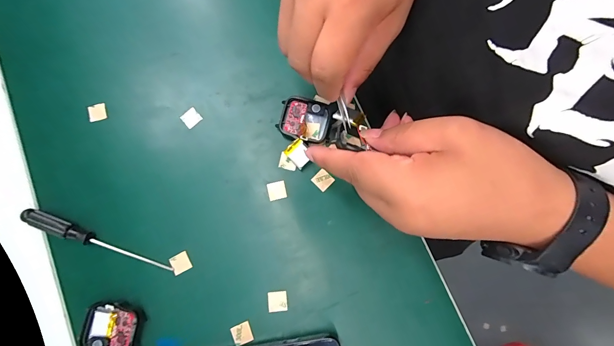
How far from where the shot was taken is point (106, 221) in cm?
26.5

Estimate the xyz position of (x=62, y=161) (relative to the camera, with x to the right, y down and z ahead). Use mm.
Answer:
(-221, -11, 277)

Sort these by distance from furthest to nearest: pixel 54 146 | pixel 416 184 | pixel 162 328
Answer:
pixel 54 146, pixel 162 328, pixel 416 184

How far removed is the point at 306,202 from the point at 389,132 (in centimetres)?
9.6

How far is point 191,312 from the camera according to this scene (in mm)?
255

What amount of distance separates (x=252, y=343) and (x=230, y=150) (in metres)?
0.16

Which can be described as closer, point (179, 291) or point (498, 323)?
point (179, 291)

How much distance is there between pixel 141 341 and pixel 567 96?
1.113 ft

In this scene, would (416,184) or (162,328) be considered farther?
(162,328)

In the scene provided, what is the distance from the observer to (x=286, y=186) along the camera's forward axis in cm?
27.2

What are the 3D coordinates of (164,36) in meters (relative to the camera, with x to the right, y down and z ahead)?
(-0.139, -0.133, 0.299)

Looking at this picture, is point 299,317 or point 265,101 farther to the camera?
point 265,101

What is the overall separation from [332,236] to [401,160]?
0.357 ft

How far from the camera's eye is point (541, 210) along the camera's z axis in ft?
0.58

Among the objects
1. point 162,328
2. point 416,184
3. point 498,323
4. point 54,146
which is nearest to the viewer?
point 416,184

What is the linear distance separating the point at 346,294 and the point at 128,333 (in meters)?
0.18

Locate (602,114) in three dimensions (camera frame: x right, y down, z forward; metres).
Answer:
(0.153, -0.030, 0.160)

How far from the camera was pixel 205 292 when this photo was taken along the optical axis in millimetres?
258

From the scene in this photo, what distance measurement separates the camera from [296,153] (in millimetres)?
266

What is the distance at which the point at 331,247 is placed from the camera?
263mm

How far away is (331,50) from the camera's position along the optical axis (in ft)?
0.60

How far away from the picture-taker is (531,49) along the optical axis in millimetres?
179

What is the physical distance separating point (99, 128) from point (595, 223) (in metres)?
0.38
